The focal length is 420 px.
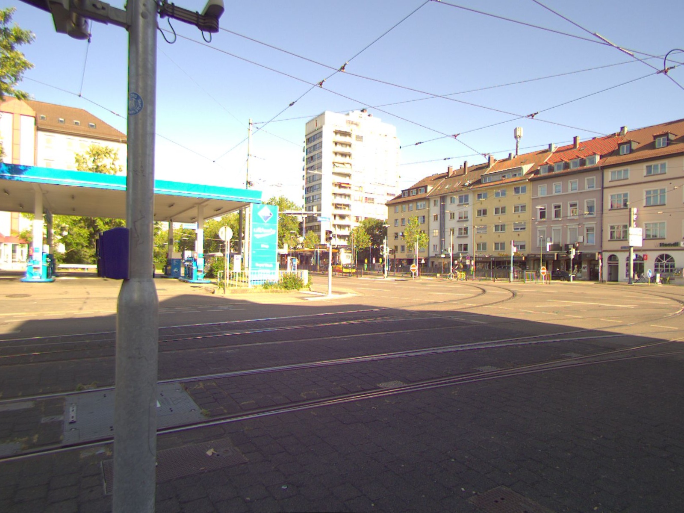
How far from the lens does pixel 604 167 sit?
56368 millimetres

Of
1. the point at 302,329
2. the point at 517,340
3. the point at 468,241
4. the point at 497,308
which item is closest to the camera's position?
the point at 517,340

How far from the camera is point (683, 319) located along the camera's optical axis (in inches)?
432

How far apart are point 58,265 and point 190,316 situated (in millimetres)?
40982

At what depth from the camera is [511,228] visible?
221ft

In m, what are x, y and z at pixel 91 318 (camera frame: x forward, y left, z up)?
(9.33, 5.74, -1.37)

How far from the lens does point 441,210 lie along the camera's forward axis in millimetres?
79370

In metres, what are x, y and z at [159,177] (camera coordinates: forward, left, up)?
(21.01, 9.29, 3.88)

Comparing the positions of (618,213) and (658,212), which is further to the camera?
(618,213)

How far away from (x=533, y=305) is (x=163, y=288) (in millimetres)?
14579

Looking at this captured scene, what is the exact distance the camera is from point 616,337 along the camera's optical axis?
8.24m

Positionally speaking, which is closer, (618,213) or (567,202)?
(618,213)

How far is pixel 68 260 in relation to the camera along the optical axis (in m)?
42.1

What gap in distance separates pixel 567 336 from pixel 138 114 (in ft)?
27.6

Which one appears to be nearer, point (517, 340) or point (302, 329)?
point (517, 340)

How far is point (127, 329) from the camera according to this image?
7.73 metres

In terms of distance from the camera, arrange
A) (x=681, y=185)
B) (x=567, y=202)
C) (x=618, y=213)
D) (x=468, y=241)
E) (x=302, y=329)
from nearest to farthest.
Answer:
(x=302, y=329)
(x=681, y=185)
(x=618, y=213)
(x=567, y=202)
(x=468, y=241)

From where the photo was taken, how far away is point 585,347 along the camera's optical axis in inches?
285

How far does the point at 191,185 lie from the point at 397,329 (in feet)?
55.8

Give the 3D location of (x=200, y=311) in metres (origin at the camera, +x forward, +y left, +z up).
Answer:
(10.97, 3.75, -1.40)

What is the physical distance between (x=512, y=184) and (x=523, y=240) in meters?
8.78

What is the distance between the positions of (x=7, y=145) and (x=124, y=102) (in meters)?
59.3

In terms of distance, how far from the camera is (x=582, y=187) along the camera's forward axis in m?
58.6
